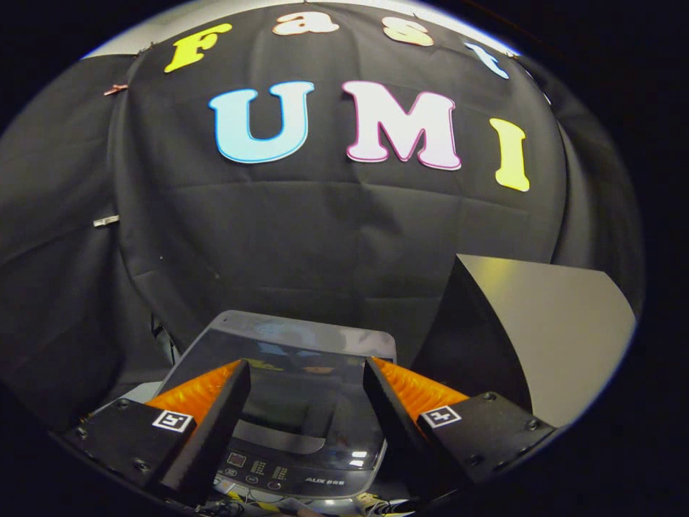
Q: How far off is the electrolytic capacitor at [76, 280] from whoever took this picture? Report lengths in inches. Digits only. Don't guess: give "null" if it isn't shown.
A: null
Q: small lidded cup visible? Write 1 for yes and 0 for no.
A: 0
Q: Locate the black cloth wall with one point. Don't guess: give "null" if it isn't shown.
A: [301, 237]
